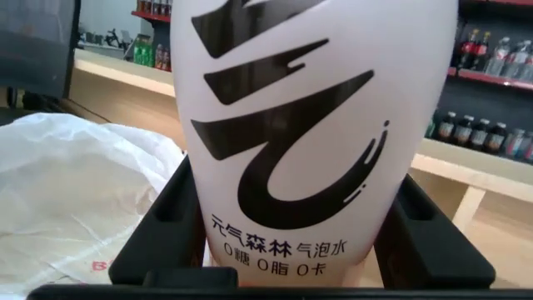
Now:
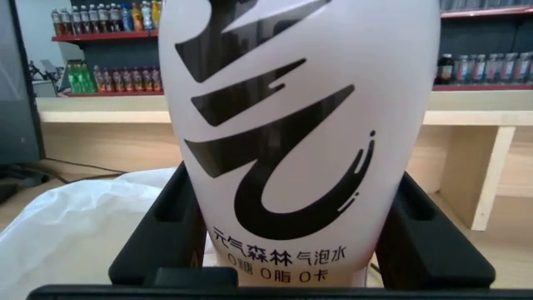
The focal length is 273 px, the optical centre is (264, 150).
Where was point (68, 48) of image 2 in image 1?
[145, 25]
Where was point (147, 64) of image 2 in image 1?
hidden
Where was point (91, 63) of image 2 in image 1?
[156, 42]
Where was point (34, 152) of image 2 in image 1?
[60, 90]
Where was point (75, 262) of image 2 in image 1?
[41, 180]
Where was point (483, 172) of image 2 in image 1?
hidden
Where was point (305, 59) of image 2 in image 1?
moved
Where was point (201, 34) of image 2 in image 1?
moved
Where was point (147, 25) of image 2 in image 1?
hidden
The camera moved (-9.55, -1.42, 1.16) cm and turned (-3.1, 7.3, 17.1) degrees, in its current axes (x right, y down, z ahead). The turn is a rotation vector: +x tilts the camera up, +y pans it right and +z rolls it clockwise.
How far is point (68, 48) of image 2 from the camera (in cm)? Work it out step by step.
Match in image 1: (145, 25)
Lens distortion: small
With the camera's turn undone = (145, 25) rotated by (3.1, -7.3, -17.1) degrees = (60, 47)
Shift in x = 60 - 68 = -8 px, too small to triangulate
Depth ≈ 206.0 cm
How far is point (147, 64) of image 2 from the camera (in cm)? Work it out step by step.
Match in image 1: hidden, so can't triangulate
Depth ≈ 199.2 cm
